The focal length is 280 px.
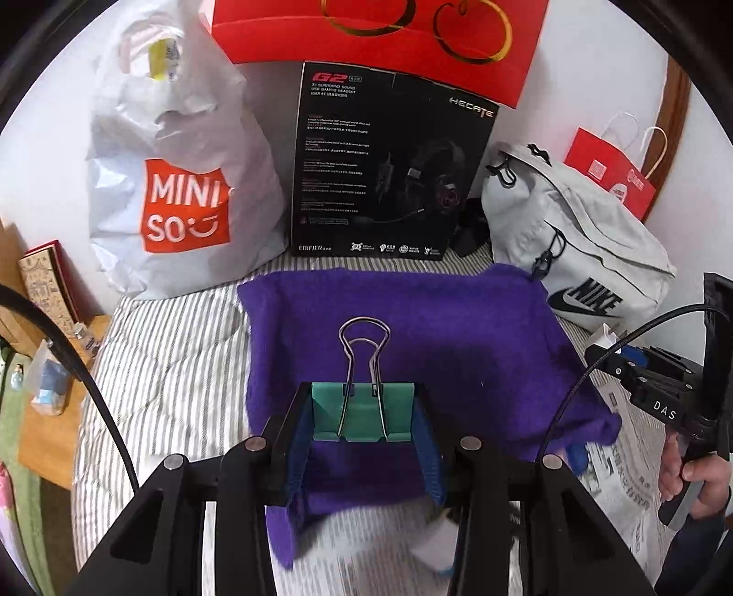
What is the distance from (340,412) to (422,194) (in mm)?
274

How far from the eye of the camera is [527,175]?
27.6 centimetres

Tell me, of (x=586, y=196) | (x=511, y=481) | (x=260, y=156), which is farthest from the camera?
(x=586, y=196)

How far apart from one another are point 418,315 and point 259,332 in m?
0.16

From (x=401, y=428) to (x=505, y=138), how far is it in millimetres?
439

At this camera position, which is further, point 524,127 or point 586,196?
point 524,127

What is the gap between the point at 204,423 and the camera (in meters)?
0.19

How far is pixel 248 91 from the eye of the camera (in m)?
0.21

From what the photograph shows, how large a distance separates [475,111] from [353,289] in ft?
0.78

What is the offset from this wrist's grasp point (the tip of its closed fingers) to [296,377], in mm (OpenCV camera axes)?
(-54, 14, 95)

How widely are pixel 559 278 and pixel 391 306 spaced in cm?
23.3

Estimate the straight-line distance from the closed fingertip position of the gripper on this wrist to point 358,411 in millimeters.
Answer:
25

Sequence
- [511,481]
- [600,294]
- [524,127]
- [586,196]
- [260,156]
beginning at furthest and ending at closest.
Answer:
[524,127] > [600,294] > [586,196] > [260,156] > [511,481]

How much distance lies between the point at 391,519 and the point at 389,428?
0.394 feet

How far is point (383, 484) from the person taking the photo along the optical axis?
0.18 m

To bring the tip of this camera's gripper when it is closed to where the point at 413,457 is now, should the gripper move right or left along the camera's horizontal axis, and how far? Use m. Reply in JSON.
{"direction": "right", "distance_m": 0.041}

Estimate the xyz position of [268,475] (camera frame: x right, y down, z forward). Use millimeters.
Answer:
(-25, 42, 64)

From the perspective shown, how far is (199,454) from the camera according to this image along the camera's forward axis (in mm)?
174

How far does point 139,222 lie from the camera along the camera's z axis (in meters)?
0.18

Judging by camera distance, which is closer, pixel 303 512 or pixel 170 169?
pixel 303 512

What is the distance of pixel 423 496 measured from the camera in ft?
0.58

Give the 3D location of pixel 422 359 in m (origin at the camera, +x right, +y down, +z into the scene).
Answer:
(0.057, 0.038, 0.261)

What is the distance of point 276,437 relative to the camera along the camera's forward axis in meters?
0.08

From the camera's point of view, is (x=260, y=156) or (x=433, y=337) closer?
(x=260, y=156)

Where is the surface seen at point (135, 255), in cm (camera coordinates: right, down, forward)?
(-21.8, -6.1, 20.1)

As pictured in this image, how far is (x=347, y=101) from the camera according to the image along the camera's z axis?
7.98 inches

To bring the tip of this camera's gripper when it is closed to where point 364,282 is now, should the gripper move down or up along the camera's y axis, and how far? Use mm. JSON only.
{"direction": "up", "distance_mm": 71}
